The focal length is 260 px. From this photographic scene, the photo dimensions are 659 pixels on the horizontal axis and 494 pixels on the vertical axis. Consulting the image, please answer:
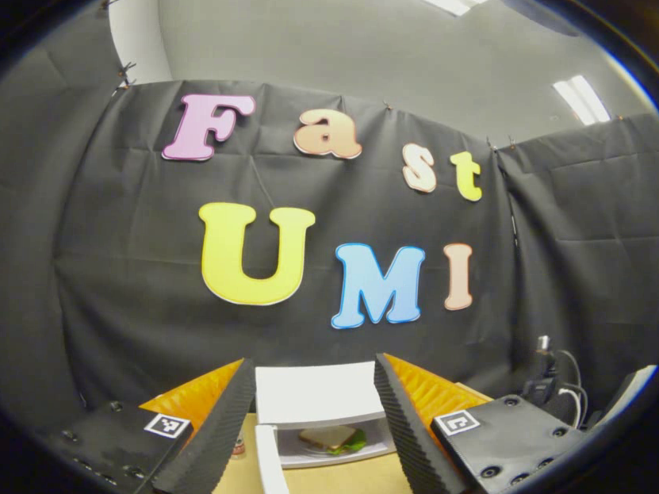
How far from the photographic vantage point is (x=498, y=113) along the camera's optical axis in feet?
6.378

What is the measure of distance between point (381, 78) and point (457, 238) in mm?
1930

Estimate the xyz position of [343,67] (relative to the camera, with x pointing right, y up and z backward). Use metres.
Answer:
(0.164, 1.836, -1.746)

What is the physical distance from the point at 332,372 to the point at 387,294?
0.373 metres

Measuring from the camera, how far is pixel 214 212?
0.706 metres

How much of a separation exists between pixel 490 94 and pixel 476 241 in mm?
2053

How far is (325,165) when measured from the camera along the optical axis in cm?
86.2

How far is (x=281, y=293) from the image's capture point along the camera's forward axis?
0.738 m

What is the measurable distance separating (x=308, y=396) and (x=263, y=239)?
519 millimetres

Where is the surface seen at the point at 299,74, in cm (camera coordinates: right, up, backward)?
(-24.9, 183.1, -184.6)

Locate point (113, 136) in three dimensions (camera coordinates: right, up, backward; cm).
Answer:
(-78.7, 46.7, -58.4)

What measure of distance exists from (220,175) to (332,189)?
1.259 ft

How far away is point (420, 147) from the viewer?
104.1 cm

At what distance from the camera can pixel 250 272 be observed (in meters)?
0.724

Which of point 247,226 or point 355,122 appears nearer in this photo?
point 247,226

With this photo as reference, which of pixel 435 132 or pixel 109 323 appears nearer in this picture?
pixel 109 323

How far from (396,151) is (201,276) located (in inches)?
36.42

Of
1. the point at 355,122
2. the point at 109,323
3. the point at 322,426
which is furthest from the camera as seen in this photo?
the point at 355,122

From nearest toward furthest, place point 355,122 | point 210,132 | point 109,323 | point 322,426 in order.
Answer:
point 322,426 < point 109,323 < point 210,132 < point 355,122

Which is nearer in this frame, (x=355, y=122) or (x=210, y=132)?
(x=210, y=132)

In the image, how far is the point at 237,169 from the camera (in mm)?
762

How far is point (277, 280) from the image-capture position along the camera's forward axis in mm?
739

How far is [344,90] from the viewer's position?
2049mm
